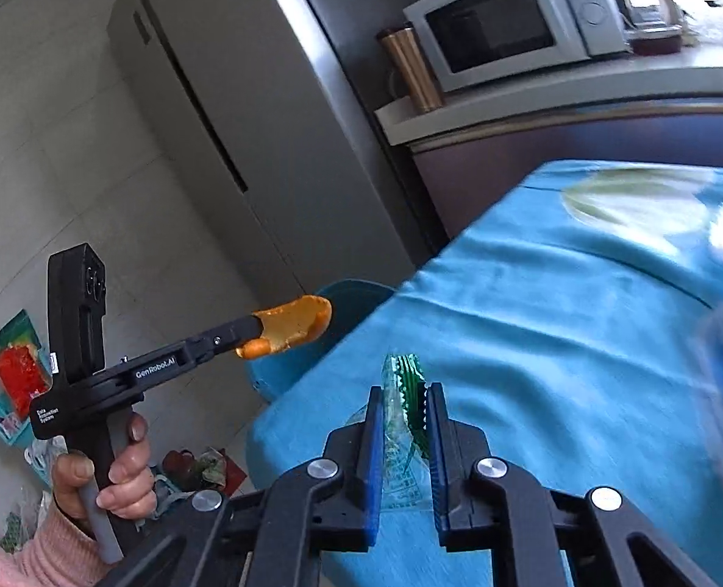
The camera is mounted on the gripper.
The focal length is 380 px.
Is point (377, 242) in front of point (124, 133), as seen from the camera? -> yes
how far away is point (653, 232) from the camera in this shot
Use cm. Just the number. -> 22.4
which is nearer, the blue tablecloth at (551, 321) or point (436, 220) -> blue tablecloth at (551, 321)
